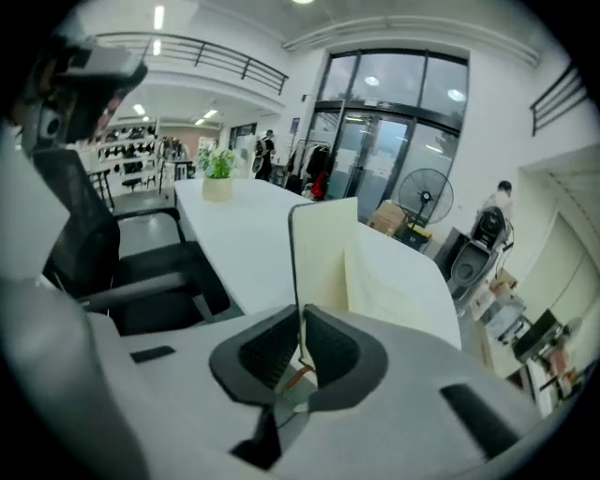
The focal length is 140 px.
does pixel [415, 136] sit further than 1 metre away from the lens yes
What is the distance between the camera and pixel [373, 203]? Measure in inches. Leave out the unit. 114.2
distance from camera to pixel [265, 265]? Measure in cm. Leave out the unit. 26.2
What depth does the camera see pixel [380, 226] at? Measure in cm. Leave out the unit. 211.5
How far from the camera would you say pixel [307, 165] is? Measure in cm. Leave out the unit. 312.4
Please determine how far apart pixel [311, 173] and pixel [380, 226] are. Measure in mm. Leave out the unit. 2032
